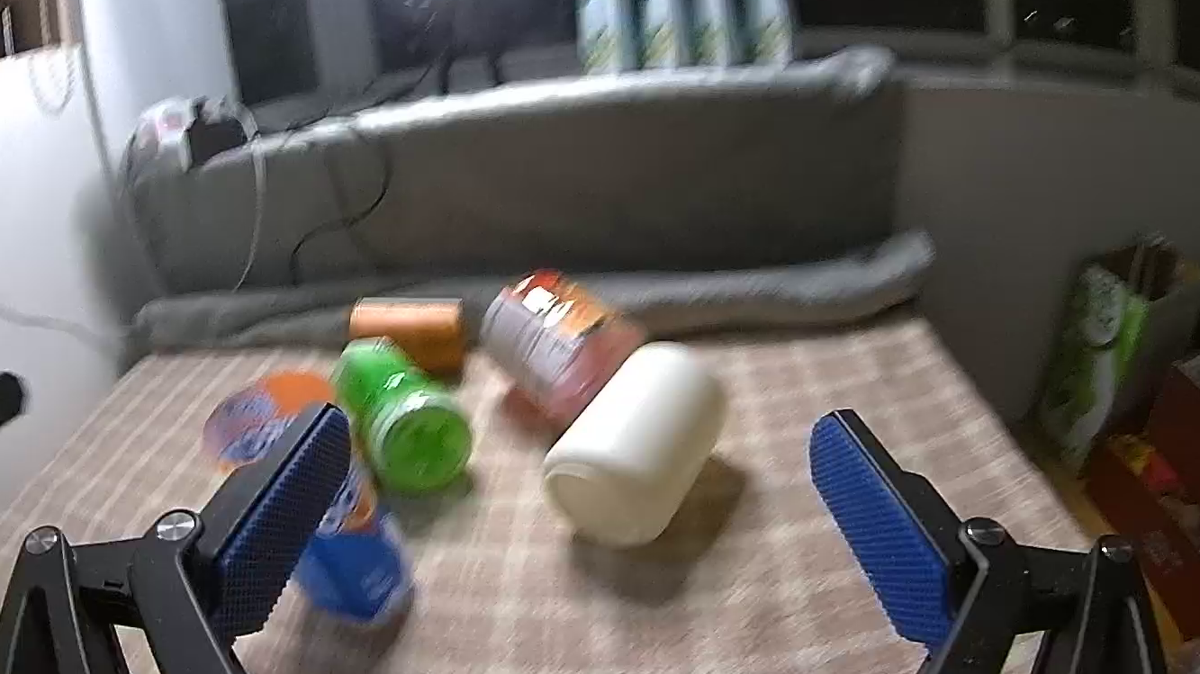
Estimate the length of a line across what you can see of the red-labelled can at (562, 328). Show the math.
Physical span ≈ 7.4 cm
Edge pixels: (513, 383), (590, 297)
Span in pixels = √((590 − 513)² + (383 − 297)²) = 115 px
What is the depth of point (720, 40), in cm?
55.0
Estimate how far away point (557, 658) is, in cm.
19.8
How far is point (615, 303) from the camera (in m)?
0.428
